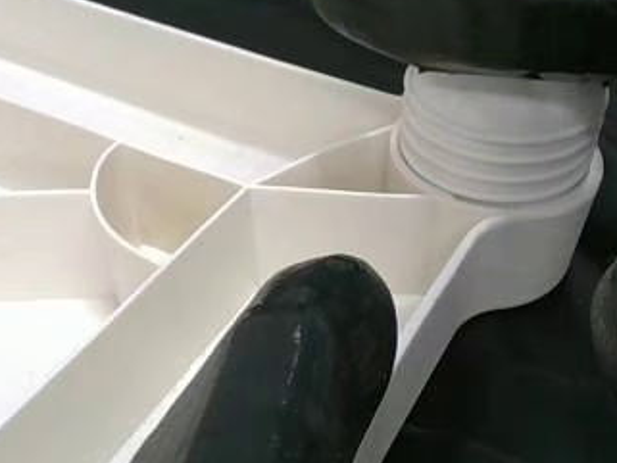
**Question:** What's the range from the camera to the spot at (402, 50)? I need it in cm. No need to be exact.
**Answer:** approx. 16 centimetres

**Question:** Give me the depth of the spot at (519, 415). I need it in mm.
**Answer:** approx. 169 millimetres

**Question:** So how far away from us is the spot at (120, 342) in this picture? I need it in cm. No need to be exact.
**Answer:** approx. 15 centimetres

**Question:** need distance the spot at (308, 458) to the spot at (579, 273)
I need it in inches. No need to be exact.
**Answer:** approx. 6 inches

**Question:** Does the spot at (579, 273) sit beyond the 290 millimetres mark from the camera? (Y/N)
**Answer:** N

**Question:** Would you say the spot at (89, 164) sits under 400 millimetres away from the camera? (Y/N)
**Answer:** Y

